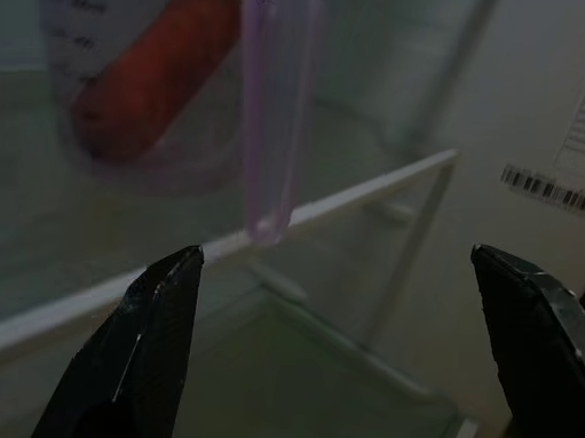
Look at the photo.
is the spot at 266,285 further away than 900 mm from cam no
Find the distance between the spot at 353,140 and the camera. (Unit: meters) 0.418 m
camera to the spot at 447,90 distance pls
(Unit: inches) 13.9 in
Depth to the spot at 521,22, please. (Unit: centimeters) 30.6 cm
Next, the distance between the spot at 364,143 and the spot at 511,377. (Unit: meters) 0.340 m
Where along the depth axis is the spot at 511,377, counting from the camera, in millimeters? 87 mm
